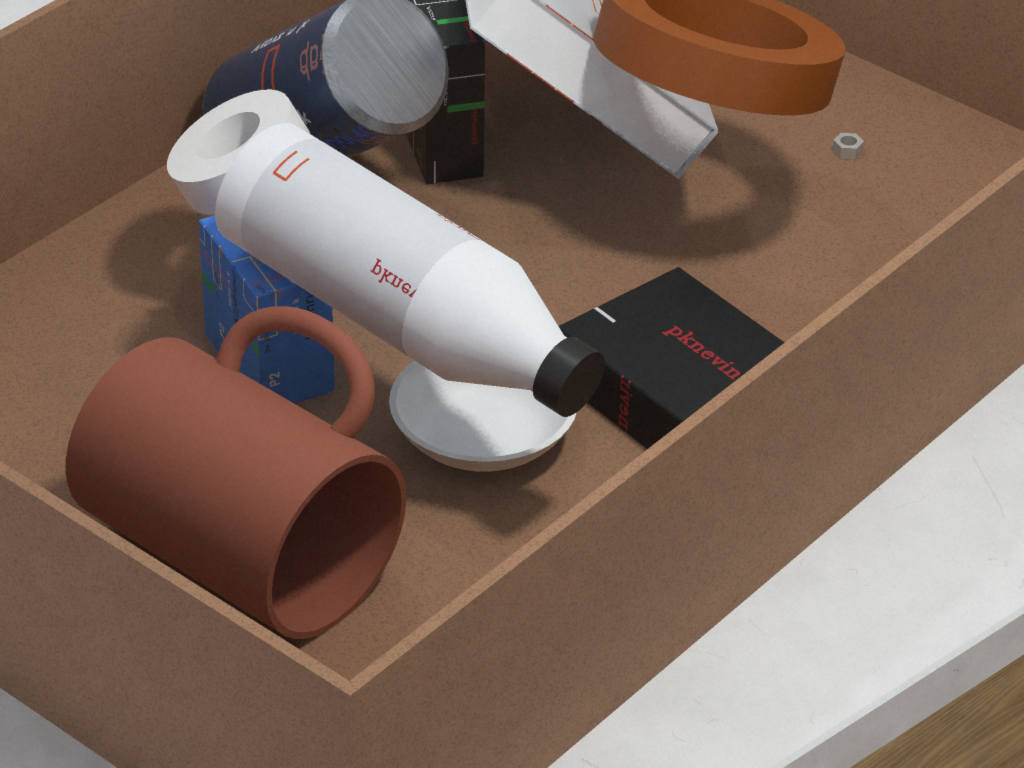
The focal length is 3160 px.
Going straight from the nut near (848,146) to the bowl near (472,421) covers 1 foot.
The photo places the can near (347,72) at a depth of 5 feet.
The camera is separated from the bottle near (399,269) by 4 feet.
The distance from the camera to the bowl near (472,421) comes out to 4 feet.
